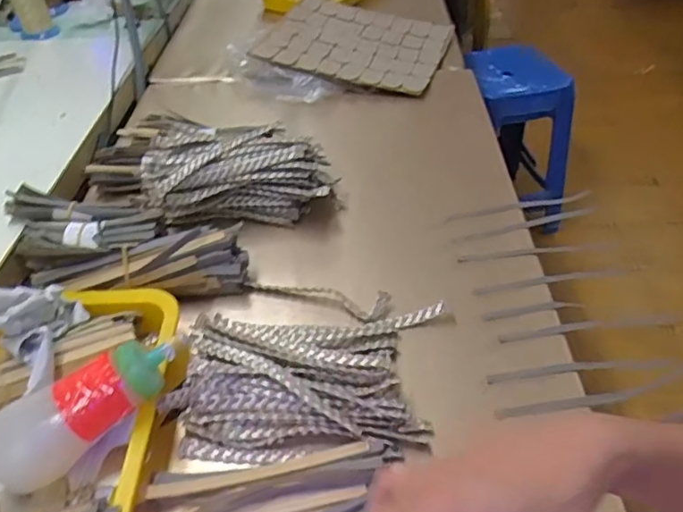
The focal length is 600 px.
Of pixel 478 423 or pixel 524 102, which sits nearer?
pixel 478 423

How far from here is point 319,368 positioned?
48.8cm

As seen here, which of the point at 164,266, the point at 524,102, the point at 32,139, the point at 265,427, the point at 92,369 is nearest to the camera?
the point at 92,369

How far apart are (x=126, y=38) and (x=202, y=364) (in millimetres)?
640

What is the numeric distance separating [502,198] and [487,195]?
0.080 feet

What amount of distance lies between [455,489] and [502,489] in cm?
2.0

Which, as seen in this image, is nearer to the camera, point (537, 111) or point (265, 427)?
point (265, 427)

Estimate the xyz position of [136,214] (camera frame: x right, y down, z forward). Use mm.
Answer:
(-224, -45, 644)

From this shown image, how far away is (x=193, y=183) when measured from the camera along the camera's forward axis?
0.628 metres

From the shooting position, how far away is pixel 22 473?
418 mm

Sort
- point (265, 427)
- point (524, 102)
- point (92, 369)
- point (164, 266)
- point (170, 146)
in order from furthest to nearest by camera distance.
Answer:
point (524, 102) > point (170, 146) > point (164, 266) > point (265, 427) > point (92, 369)

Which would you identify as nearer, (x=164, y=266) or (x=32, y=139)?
(x=164, y=266)

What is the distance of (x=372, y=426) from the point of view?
0.466m

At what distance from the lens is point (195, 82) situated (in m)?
0.942

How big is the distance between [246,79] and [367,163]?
9.17 inches

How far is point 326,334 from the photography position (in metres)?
0.526

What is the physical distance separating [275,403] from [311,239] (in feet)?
0.739

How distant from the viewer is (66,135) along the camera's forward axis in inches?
30.35

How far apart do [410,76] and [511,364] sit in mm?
530

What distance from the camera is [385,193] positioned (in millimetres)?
886

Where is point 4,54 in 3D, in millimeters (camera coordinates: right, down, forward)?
(-578, -346, 993)

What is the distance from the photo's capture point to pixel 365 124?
888mm

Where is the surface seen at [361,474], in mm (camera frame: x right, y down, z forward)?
(15, 160, 445)
